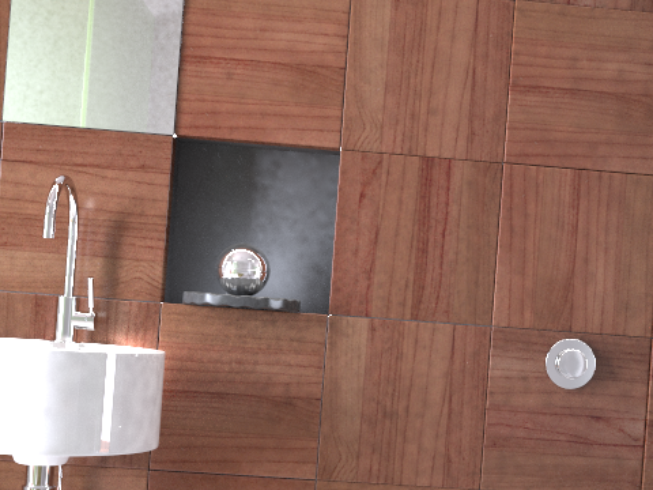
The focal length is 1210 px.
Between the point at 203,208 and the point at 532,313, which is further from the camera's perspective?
the point at 203,208

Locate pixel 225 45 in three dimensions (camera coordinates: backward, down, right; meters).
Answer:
(-2.36, -0.38, -0.19)

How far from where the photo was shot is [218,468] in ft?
7.59

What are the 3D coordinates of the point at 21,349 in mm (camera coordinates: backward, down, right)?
(-1924, 163, -469)

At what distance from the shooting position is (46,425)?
193cm

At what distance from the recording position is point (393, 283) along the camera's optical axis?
233cm

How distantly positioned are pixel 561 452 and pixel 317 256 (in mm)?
624

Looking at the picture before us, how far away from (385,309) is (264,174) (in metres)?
0.38

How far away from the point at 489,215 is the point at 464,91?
24 centimetres

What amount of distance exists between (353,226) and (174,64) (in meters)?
0.45

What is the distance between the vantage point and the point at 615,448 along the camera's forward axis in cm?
229

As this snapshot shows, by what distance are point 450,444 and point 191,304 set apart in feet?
1.94

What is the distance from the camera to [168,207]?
2.35 meters

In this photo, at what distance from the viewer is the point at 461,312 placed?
2318 mm

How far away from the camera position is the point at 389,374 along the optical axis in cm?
231

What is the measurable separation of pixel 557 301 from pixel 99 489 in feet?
3.09

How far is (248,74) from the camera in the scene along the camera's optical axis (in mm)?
2360

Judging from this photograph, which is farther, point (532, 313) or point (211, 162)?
point (211, 162)

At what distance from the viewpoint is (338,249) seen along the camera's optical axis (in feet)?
7.65

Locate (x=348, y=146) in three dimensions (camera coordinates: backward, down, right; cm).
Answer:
(-234, -19, 4)
